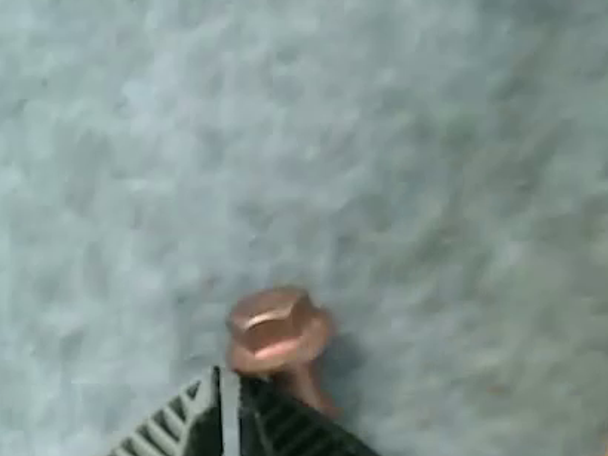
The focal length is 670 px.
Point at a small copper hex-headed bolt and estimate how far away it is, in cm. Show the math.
Location: (278, 327)
Edge pixels: (227, 353), (322, 350)
Apparent size = √((322 − 227)² + (353 − 350)²) = 95 px
Real size ≈ 1.6 cm
Depth = focal length × real size / apparent size = 670 × 1.6 / 95 = 11.3 cm
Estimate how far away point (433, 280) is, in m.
0.12
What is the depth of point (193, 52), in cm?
10.6
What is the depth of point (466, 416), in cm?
12.6
